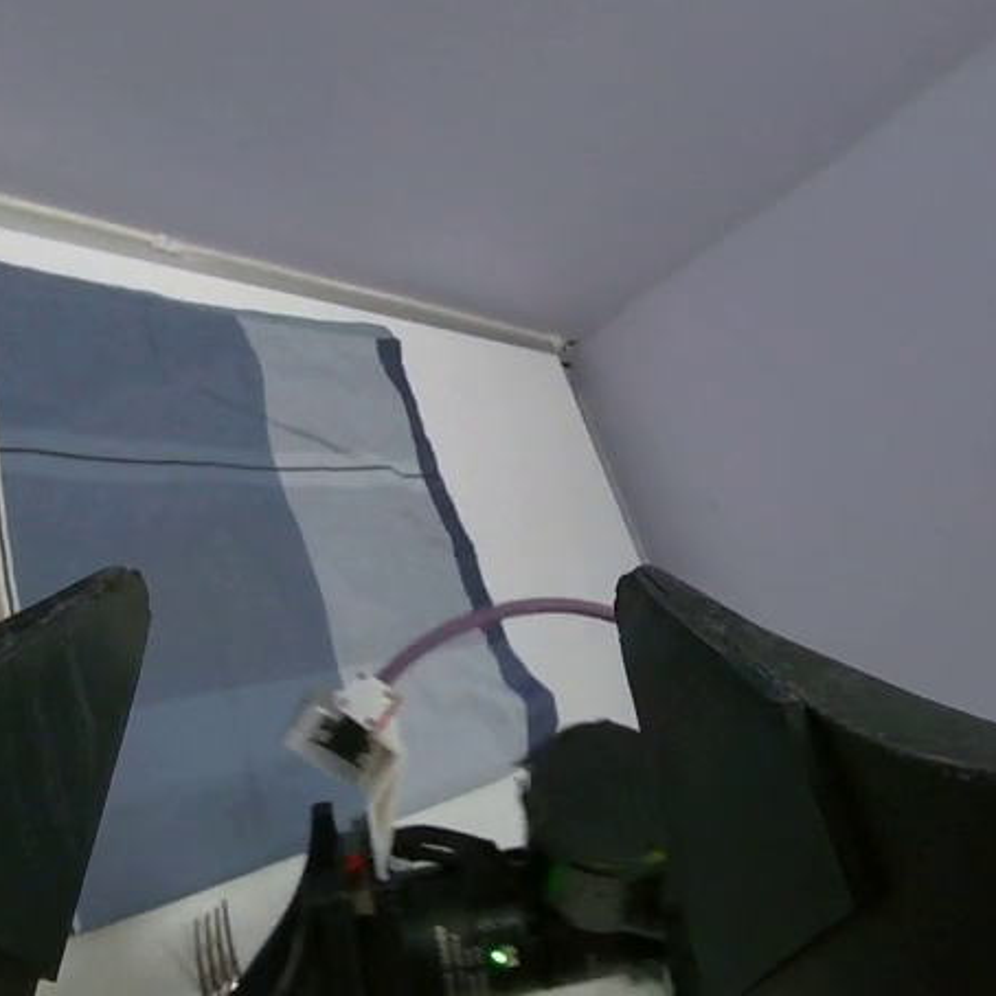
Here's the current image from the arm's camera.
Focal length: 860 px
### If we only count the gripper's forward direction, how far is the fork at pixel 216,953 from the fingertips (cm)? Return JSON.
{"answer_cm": 1.0}

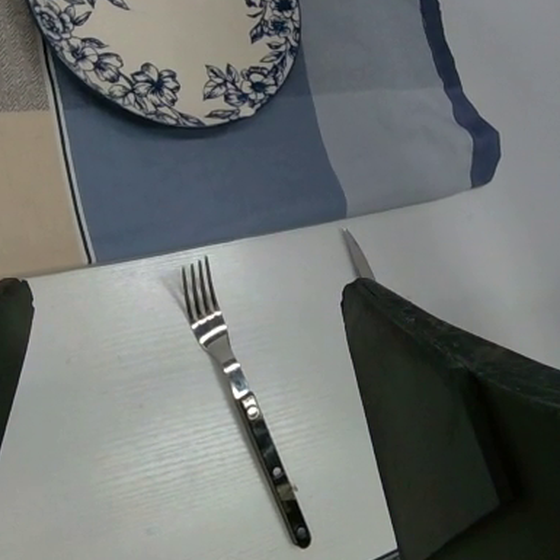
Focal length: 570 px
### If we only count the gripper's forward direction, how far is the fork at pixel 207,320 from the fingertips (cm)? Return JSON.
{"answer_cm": 11.7}

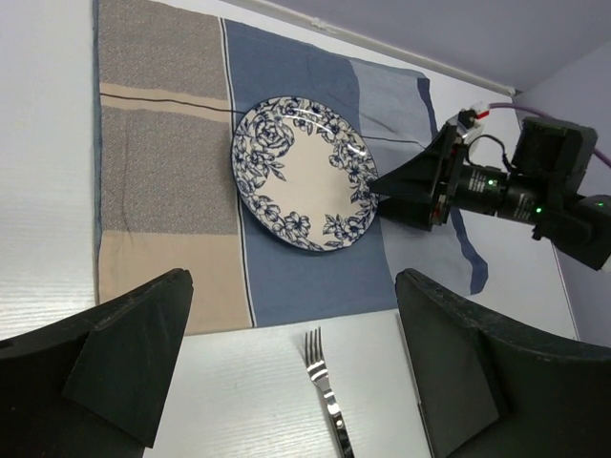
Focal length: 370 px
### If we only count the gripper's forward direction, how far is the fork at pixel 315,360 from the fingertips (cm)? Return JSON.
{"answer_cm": 7.9}

